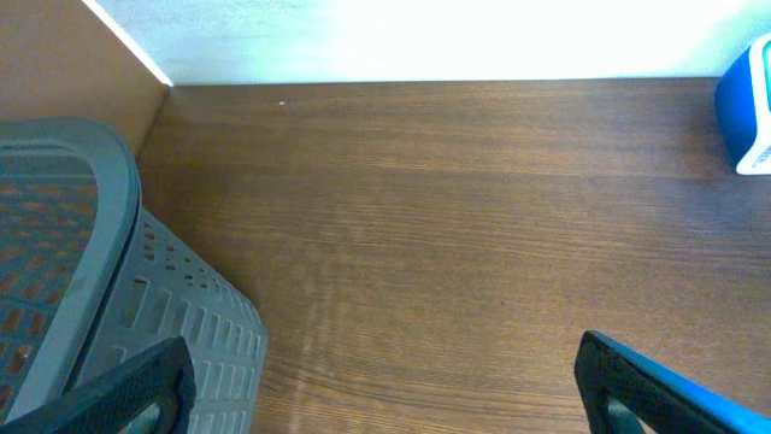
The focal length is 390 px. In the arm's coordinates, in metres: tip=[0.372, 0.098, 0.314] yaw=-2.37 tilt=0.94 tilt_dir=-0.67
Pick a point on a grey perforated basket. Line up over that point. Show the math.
Grey perforated basket: pixel (68, 169)
Going straight down, the gripper lands at: (441, 402)
Offset right in the picture ≈ -0.220 m
Offset up in the picture ≈ 0.127 m
Picture right, in the arm's axes = (cos(yaw), sin(yaw)) = (cos(-2.37), sin(-2.37)) = (-0.717, -0.697)
Picture up, in the arm's axes = (-sin(yaw), cos(yaw)) = (0.697, -0.717)
Move = offset right · picture right + offset up · picture up = -0.220 · (-0.717, -0.697) + 0.127 · (0.697, -0.717) = (0.246, 0.062) m
New position = tip + move = (0.372, 0.098) + (0.246, 0.062) = (0.618, 0.160) m
Length of the move = √(0.246² + 0.062²) = 0.254 m
Lined up to begin with (within 0.02 m)? 0.254 ≥ 0.02, so no
